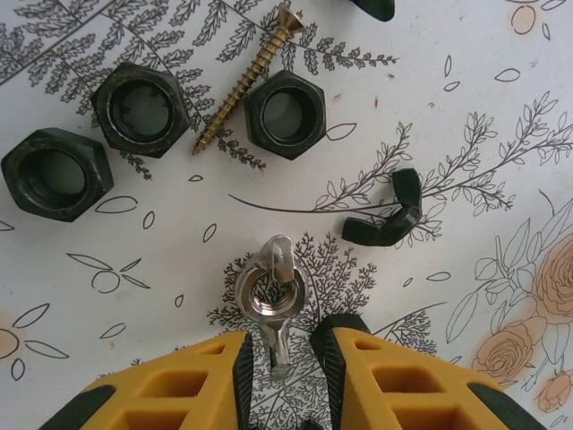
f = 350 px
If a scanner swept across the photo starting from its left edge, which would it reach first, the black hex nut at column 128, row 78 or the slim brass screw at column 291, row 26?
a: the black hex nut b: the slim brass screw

a

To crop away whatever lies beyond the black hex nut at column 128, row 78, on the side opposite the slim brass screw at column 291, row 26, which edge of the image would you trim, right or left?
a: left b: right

a

